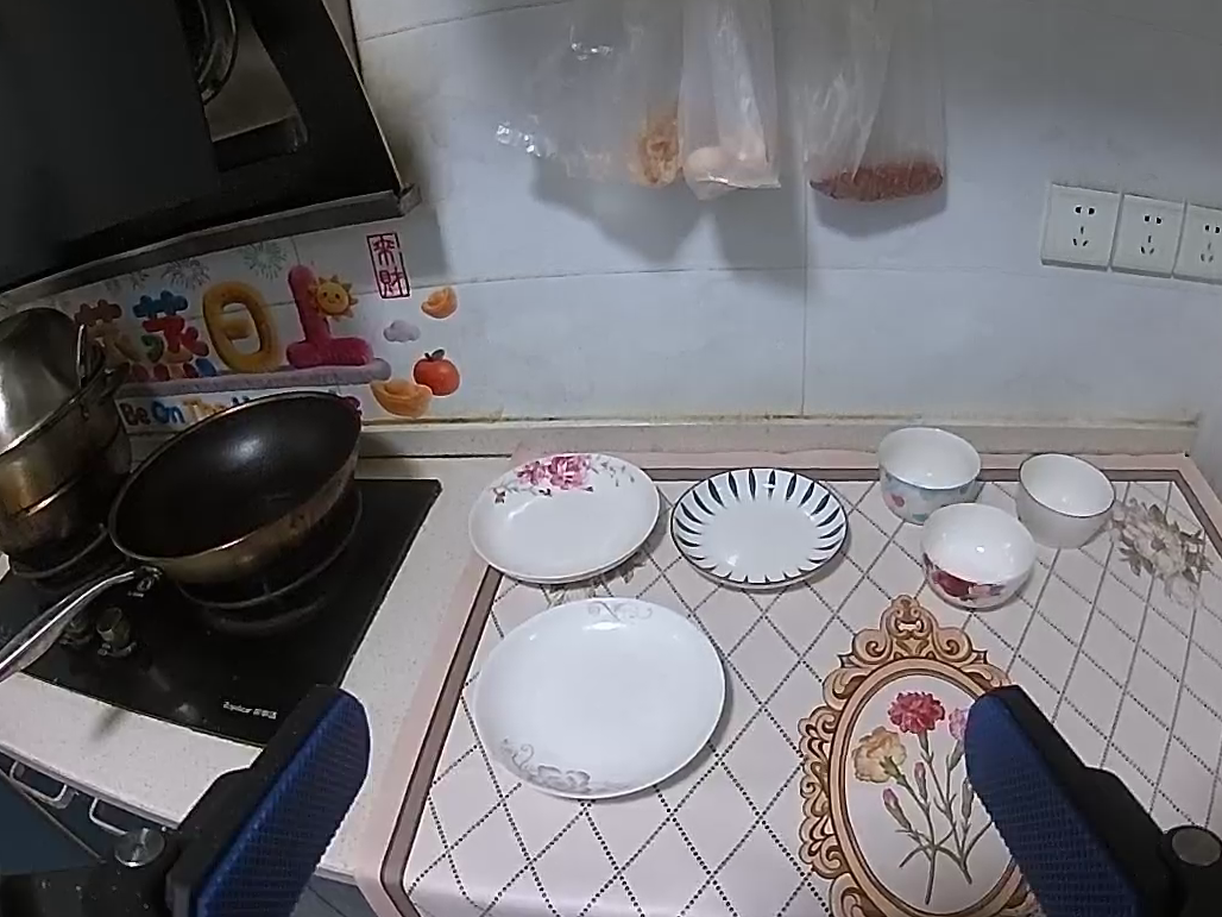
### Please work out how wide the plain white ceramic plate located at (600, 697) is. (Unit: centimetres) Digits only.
21.8

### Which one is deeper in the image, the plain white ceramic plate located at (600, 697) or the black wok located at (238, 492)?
black wok

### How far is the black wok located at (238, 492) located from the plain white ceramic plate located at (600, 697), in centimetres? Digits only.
51.5

